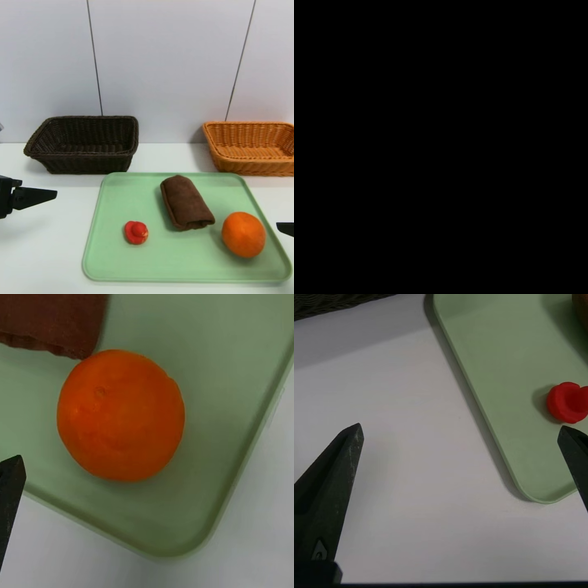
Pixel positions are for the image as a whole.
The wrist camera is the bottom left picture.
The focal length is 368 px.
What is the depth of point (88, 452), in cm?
20.1
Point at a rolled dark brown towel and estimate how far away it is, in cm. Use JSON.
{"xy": [42, 311], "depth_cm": 22.5}
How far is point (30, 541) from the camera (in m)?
0.266
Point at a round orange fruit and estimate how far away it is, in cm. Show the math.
Position in the image: (121, 413)
Edges: (110, 480), (131, 351)
Size in pixels = sqrt((131 - 110)^2 + (480 - 351)^2) = 131 px
True size: about 7.2 cm
Distance = focal length * true size / size in pixels = 368 * 7.2 / 131 = 20.2 cm
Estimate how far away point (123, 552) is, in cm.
25.3
